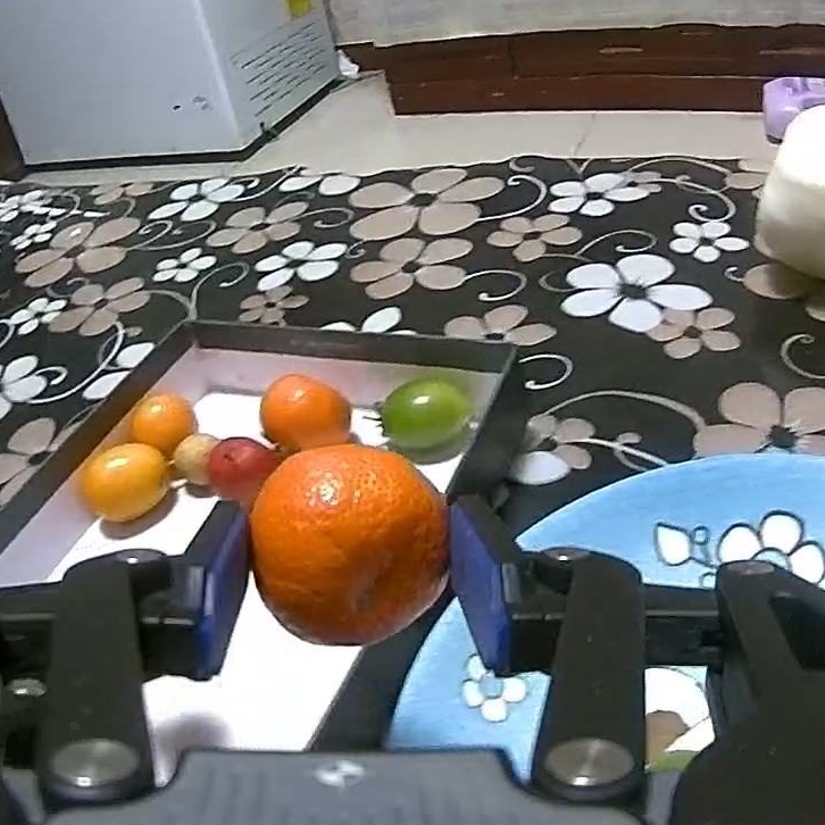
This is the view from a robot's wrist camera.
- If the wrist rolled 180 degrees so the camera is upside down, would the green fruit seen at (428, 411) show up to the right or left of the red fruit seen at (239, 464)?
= left
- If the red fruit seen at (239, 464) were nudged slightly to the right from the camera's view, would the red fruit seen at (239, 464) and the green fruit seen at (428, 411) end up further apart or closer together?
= closer together
